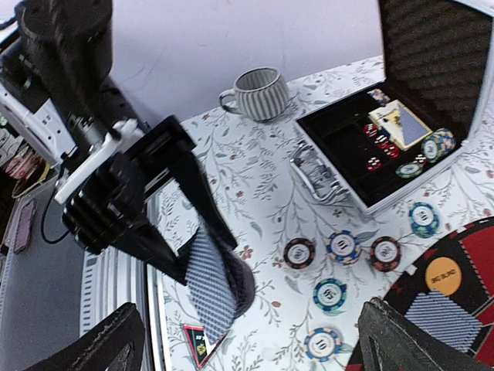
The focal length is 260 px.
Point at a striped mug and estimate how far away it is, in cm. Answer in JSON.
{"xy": [258, 93], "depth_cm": 42.9}
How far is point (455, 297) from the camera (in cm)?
22.0
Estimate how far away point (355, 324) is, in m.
0.250
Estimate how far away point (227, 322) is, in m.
0.137
